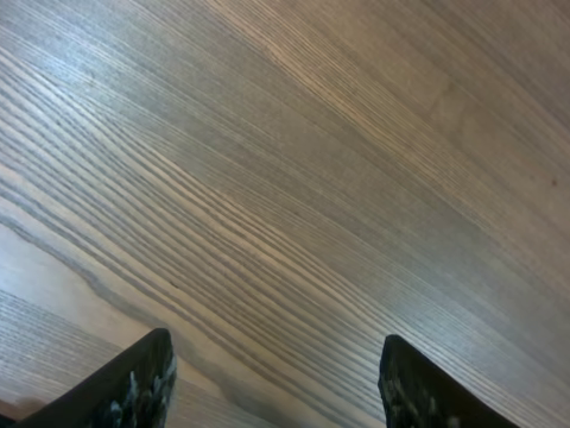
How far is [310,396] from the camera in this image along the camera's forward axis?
0.358 meters

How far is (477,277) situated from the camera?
0.403 metres

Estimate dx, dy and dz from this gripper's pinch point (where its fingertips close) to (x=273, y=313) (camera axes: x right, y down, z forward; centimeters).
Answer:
(-0.8, 5.5, 25.0)

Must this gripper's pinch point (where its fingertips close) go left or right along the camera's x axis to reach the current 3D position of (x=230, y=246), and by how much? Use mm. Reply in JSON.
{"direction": "left", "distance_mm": 45}

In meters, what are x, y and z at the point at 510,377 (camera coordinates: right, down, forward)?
(0.247, 0.179, 0.420)

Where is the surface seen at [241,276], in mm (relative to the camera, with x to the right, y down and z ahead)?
(-38, 54, 335)

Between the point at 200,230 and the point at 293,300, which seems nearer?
the point at 200,230

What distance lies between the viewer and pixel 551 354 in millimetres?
435

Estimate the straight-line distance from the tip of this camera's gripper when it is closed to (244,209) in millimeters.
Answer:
243

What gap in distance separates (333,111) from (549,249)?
29.4 cm

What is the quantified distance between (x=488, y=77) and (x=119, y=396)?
0.442 metres

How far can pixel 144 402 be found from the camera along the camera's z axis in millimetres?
78

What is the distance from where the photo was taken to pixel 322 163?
0.350 metres

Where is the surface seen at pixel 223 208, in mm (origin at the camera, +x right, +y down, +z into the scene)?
(-52, -5, 328)

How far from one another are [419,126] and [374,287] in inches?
6.37

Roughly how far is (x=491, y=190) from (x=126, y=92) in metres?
0.362

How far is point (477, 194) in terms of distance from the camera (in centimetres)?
39.8

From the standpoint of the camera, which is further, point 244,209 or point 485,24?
point 485,24

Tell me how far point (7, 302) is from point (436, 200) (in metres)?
0.383

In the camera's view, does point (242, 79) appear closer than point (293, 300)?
Yes

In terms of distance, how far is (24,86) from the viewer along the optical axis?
28.4cm

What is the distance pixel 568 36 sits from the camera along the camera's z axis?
42.1cm

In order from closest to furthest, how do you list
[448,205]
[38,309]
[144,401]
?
1. [144,401]
2. [38,309]
3. [448,205]

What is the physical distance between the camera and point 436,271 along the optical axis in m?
0.388

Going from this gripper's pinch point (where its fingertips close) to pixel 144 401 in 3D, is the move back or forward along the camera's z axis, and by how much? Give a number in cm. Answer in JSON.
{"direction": "back", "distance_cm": 1.7}

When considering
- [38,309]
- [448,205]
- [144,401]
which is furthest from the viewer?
[448,205]

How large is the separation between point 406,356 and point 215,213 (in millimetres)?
263
